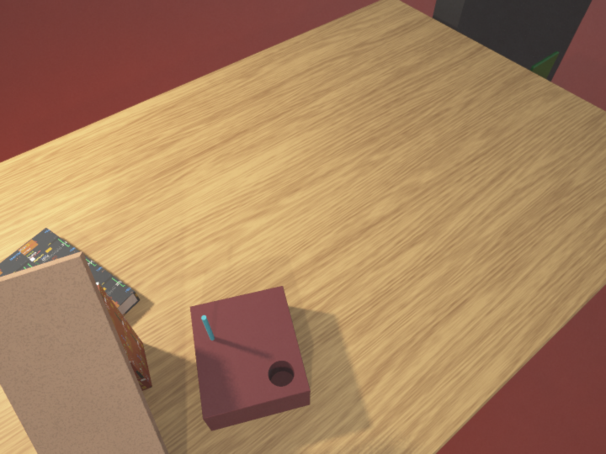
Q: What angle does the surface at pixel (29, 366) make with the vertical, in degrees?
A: 37°.
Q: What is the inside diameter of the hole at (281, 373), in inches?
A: 1 in.
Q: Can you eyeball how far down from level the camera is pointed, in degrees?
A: 53°.
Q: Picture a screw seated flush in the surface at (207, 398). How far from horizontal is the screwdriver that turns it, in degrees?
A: 90°.
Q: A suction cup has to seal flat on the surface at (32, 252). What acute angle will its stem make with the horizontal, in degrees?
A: 90°.
